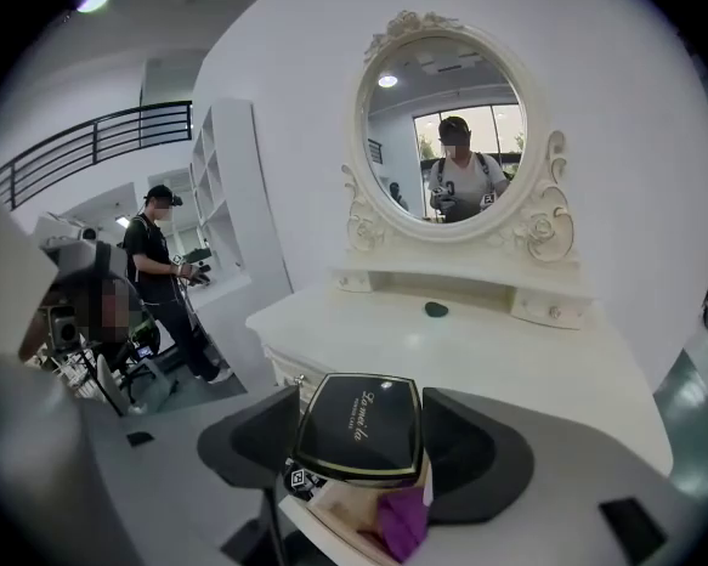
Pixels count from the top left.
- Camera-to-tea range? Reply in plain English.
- I'd need a view that shows the tea, and this one doesn't.
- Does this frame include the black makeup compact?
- Yes.
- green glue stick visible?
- No.
